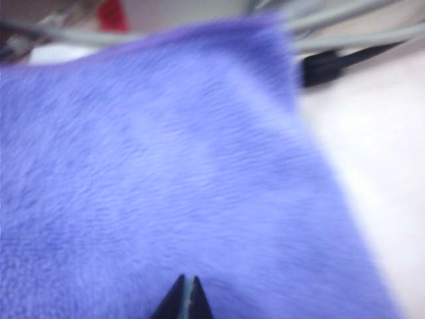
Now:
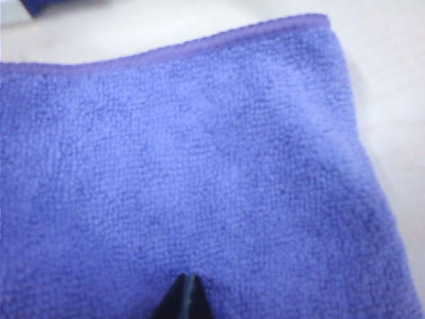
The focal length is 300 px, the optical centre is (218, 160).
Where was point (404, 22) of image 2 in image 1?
out of view
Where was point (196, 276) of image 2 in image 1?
on the gripper
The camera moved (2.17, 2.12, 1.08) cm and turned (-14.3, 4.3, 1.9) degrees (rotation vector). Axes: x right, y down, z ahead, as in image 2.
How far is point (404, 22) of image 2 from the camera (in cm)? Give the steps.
Match in image 1: out of view, so can't triangulate
Estimated depth: about 13.4 cm
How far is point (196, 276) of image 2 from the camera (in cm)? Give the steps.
Match in image 1: it moves with the camera, so can't triangulate
Estimated depth: about 9.1 cm
